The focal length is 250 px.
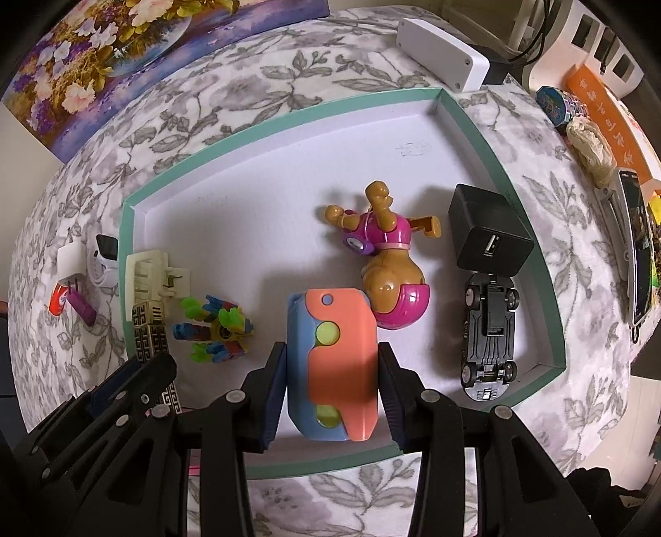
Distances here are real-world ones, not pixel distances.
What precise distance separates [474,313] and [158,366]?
0.176m

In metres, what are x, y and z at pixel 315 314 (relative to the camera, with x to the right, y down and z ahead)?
(-0.006, 0.013, 0.109)

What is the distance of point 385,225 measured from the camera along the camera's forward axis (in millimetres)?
122

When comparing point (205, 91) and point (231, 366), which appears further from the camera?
point (205, 91)

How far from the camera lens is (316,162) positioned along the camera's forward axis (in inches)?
6.79

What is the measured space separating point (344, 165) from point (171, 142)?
7.61 inches

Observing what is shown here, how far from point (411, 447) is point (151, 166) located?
30.2 centimetres

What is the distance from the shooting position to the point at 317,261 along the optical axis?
161 millimetres

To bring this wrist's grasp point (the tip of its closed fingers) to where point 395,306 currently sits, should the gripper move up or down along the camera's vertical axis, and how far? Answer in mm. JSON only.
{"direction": "up", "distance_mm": 26}

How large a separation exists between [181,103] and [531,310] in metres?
0.409

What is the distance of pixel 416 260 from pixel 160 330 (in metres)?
0.167

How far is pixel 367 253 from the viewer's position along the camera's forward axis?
0.440 feet

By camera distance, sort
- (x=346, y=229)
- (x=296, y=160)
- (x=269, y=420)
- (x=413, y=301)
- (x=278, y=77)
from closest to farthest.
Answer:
(x=269, y=420), (x=413, y=301), (x=346, y=229), (x=296, y=160), (x=278, y=77)

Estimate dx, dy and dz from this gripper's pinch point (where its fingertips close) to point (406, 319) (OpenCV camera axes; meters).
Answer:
(0.037, -0.019, -0.010)

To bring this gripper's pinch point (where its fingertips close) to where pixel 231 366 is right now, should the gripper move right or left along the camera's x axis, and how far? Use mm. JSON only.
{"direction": "left", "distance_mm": 68}

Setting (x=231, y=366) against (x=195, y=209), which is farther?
(x=195, y=209)

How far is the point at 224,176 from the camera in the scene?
18.0cm

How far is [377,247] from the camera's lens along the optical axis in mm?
129

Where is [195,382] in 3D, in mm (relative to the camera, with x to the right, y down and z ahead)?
(-99, 72, 158)

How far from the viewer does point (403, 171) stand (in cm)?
16.4

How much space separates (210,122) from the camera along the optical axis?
0.197 meters

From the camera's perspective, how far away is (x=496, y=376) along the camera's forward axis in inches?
4.52

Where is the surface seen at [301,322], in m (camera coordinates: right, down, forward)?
(-0.012, 0.017, 0.109)

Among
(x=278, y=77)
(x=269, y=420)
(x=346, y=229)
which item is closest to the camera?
(x=269, y=420)

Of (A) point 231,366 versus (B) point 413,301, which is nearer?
(B) point 413,301

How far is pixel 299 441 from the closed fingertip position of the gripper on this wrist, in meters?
0.073

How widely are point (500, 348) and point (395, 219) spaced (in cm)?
9.4
